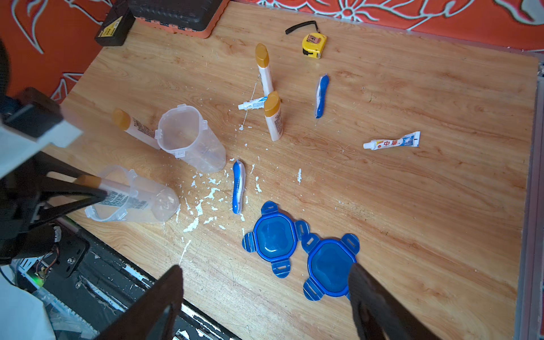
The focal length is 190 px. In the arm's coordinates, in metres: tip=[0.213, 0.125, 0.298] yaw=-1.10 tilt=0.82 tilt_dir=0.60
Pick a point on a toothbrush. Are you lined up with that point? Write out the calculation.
Toothbrush: at (238, 169)
Where the gripper would land if it went straight down: (288, 249)
Gap right in the picture ≈ -0.100 m
Gap up in the picture ≈ 0.147 m
Picture right, in the arm's axes = (cos(yaw), sin(yaw)) = (cos(-1.10), sin(-1.10)) = (0.454, -0.891)
Picture up, in the arm's axes = (-sin(yaw), cos(yaw)) = (0.891, 0.454)
Move = gap right · picture right + gap up · picture up = -0.100 · (0.454, -0.891) + 0.147 · (0.891, 0.454) = (0.086, 0.156) m
Target = tip + move = (0.213, 0.125) + (0.086, 0.156) = (0.299, 0.281) m
Length of the move = √(0.086² + 0.156²) = 0.178 m
Lined up (within 0.02 m)? 0.178 ≥ 0.02, so no
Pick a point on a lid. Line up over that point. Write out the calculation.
Lid: at (331, 253)
Where the gripper would land if it went straight down: (288, 249)
Gap right in the picture ≈ 0.078 m
Gap up in the picture ≈ -0.006 m
Picture right, in the arm's axes = (cos(yaw), sin(yaw)) = (cos(-1.10), sin(-1.10)) = (0.454, -0.891)
Picture up, in the arm's axes = (-sin(yaw), cos(yaw)) = (0.891, 0.454)
Move = gap right · picture right + gap up · picture up = 0.078 · (0.454, -0.891) + (-0.006) · (0.891, 0.454) = (0.030, -0.072) m
Target = tip + move = (0.213, 0.125) + (0.030, -0.072) = (0.243, 0.053) m
Length of the move = √(0.030² + (-0.072)²) = 0.078 m
Lined up before the move (within 0.02 m)? 0.078 ≥ 0.02, so no
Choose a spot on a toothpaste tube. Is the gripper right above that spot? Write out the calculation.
Toothpaste tube: at (410, 139)
Where the gripper would land if it went straight down: (288, 249)
Gap right in the picture ≈ 0.248 m
Gap up in the picture ≈ 0.189 m
Picture right, in the arm's axes = (cos(yaw), sin(yaw)) = (cos(-1.10), sin(-1.10)) = (0.454, -0.891)
Picture up, in the arm's axes = (-sin(yaw), cos(yaw)) = (0.891, 0.454)
Move = gap right · picture right + gap up · picture up = 0.248 · (0.454, -0.891) + 0.189 · (0.891, 0.454) = (0.281, -0.135) m
Target = tip + move = (0.213, 0.125) + (0.281, -0.135) = (0.494, -0.010) m
Length of the move = √(0.281² + (-0.135)²) = 0.312 m
Lined up (within 0.02 m)? 0.312 ≥ 0.02, so no
